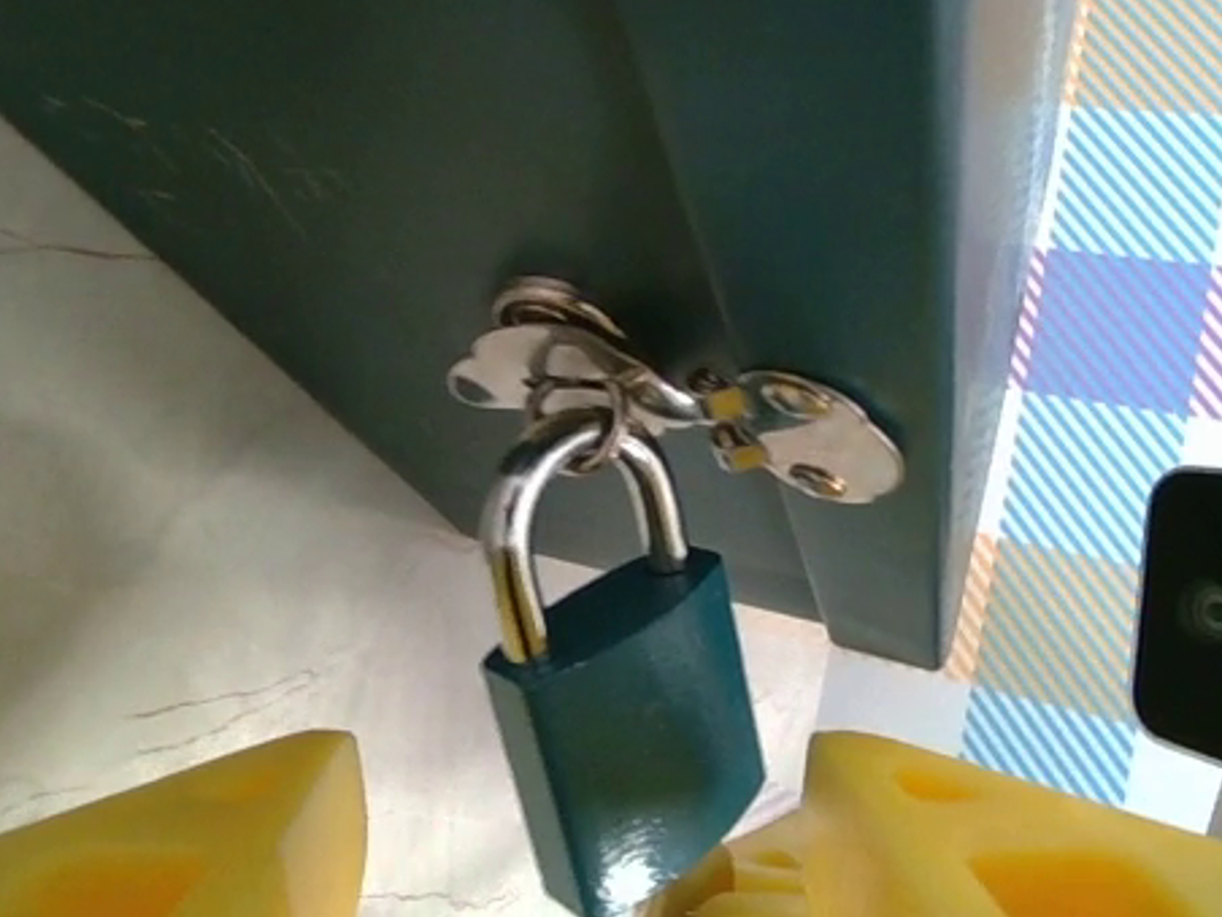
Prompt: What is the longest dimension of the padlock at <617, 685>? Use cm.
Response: 4.5 centimetres

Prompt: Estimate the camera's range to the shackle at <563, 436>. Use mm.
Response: 90 millimetres

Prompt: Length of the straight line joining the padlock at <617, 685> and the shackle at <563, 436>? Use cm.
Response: 2.2 centimetres

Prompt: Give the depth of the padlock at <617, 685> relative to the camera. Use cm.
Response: 9.1 centimetres

